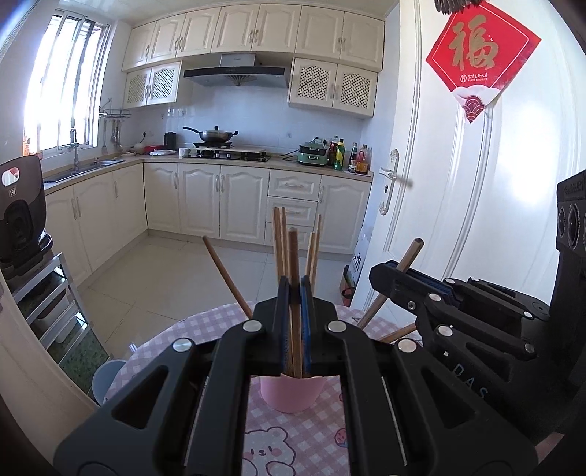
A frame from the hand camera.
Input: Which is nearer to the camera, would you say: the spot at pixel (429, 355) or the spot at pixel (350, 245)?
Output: Measured from the camera, the closer of the spot at pixel (429, 355) and the spot at pixel (350, 245) is the spot at pixel (429, 355).
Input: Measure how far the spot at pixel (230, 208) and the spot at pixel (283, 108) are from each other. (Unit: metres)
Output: The spot at pixel (230, 208) and the spot at pixel (283, 108) are 1.10 meters apart.
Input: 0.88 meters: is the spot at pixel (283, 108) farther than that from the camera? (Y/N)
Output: Y
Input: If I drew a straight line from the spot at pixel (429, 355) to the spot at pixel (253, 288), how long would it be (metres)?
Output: The Euclidean distance from the spot at pixel (429, 355) to the spot at pixel (253, 288) measures 1.54 meters.
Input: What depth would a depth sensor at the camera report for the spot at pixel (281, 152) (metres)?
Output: Relative to the camera, the spot at pixel (281, 152) sits at a depth of 2.16 meters.
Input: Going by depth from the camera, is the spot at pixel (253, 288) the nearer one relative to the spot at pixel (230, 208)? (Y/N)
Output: Y
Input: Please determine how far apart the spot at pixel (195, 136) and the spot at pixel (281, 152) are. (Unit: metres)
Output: The segment joining the spot at pixel (195, 136) and the spot at pixel (281, 152) has a length of 0.94 meters.
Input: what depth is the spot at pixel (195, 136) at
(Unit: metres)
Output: The depth of the spot at pixel (195, 136) is 2.08 meters.
